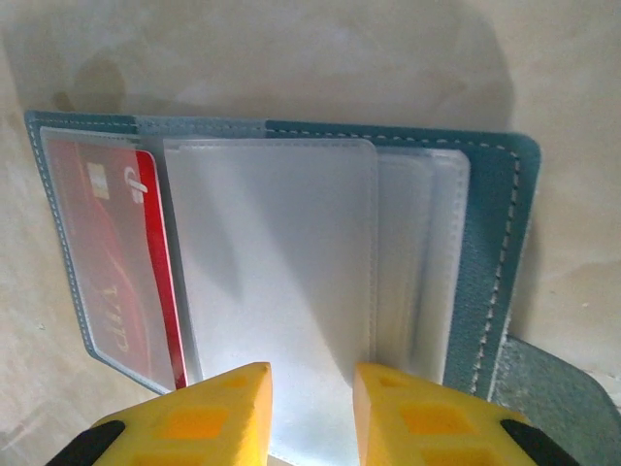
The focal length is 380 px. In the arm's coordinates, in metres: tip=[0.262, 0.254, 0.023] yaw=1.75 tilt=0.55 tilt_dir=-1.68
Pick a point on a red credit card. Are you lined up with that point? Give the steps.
Red credit card: at (107, 188)
Spot straight below the gripper: (326, 366)
Offset right in the image ≈ -0.076 m
Offset up in the image ≈ 0.040 m
Image right, in the arm's axes = (cos(yaw), sin(yaw)) = (cos(1.75), sin(1.75)) = (-0.178, 0.984)
Image up, in the arm's axes = (-sin(yaw), cos(yaw)) = (-0.984, -0.178)
Move = offset right · image right + offset up · image up = -0.076 · (-0.178, 0.984) + 0.040 · (-0.984, -0.178) = (-0.026, -0.082) m
New position = tip + move = (0.262, 0.254) + (-0.026, -0.082) = (0.236, 0.172) m
Distance to move = √((-0.026)² + (-0.082)²) = 0.086 m
Lined up (within 0.02 m)? 0.086 ≥ 0.02, so no
